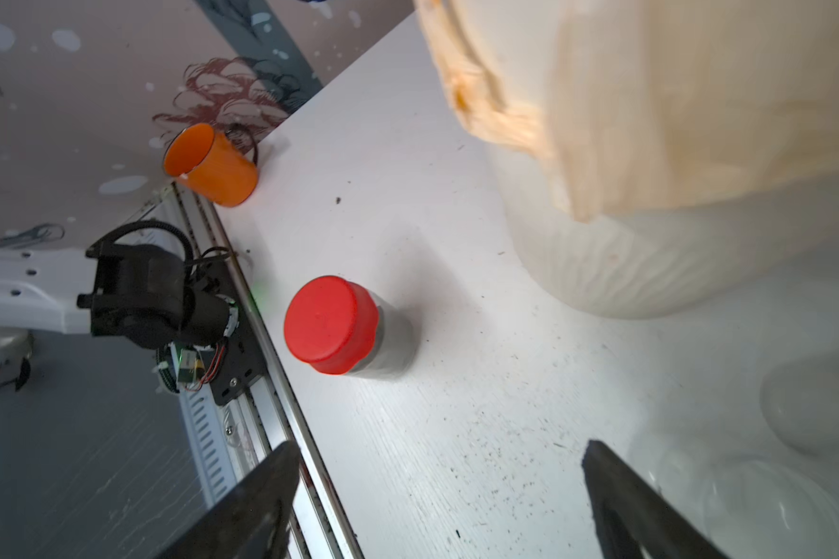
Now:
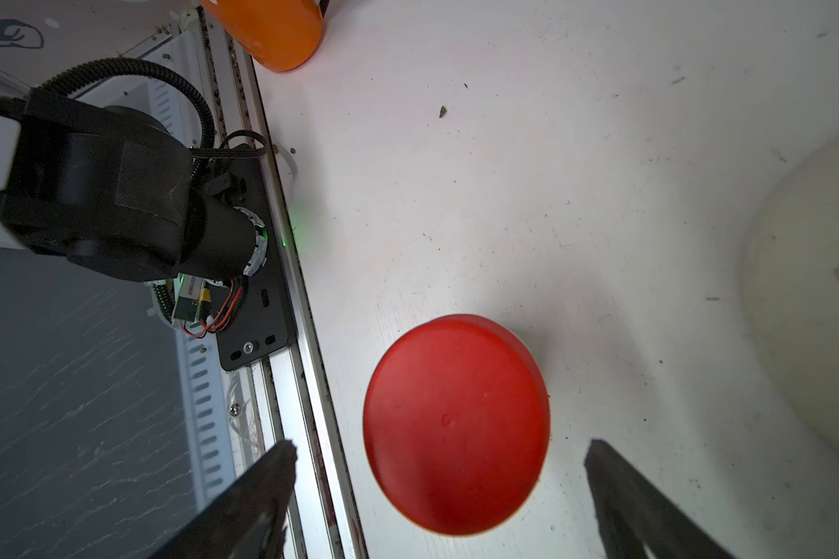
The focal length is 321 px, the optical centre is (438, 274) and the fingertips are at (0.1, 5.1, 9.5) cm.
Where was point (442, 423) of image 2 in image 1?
[317, 318]
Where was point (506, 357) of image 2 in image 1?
[345, 285]
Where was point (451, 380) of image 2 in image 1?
[317, 300]
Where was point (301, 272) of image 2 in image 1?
[264, 326]
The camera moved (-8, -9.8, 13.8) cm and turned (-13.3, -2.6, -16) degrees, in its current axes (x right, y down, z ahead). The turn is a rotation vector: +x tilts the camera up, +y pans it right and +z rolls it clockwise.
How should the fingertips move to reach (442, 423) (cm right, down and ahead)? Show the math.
In image 1: (317, 318)
Lens distortion: small
Without the rotation = (317, 318) rotated by (13.3, 2.6, 16) degrees = (335, 211)
Disparity in y = 211 − 423 = -212 px
Pixels from centre = 211 − 274 = -63 px
Depth = (focal length × move down − pixels from centre × move ahead) ÷ disparity = (321 × (-9.8) − (-63) × 13.8) ÷ (-212) = (-3145.8 − (-869.4)) ÷ (-212) = -2276.4 ÷ (-212) = 10.7 cm
Right of the camera ≈ 0.1 cm
Down from the camera ≈ 4.7 cm
Offset = (right, down, depth) − fingertips = (0.1, 4.7, 10.7) − (0.1, 5.1, 9.5) = (0.0, -0.4, 1.2) cm
Would closing now pinch that exact spot? maybe
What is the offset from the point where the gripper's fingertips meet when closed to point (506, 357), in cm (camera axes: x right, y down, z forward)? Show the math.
In image 1: (345, 285)
Lens distortion: small
Without the rotation = (345, 285) rotated by (13.3, 2.6, 16) degrees = (369, 186)
Disparity in y = 186 − 357 = -171 px
Pixels from centre = 186 − 274 = -88 px
Depth = (focal length × move down − pixels from centre × move ahead) ÷ disparity = (321 × (-9.8) − (-88) × 13.8) ÷ (-171) = (-3145.8 − (-1214.4)) ÷ (-171) = -1931.4 ÷ (-171) = 11.3 cm
Right of the camera ≈ 2.4 cm
Down from the camera ≈ 2.7 cm
Offset = (right, down, depth) − fingertips = (2.4, 2.7, 11.3) − (0.1, 5.1, 9.5) = (2.3, -2.4, 1.8) cm
Would closing now pinch that exact spot? no
